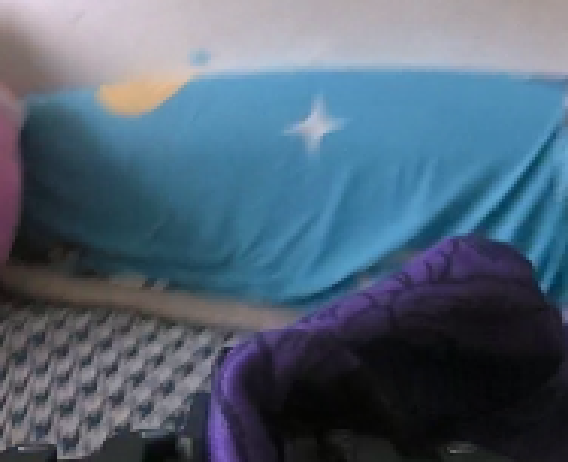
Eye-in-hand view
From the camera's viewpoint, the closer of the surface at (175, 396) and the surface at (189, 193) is the surface at (175, 396).
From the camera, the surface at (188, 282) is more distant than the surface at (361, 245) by 2 in.
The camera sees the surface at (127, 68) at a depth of 22 in.
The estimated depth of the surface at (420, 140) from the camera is 14 in.
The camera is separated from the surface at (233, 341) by 15 in.
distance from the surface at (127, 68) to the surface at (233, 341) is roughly 13 in
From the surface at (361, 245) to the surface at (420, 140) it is 3 in.
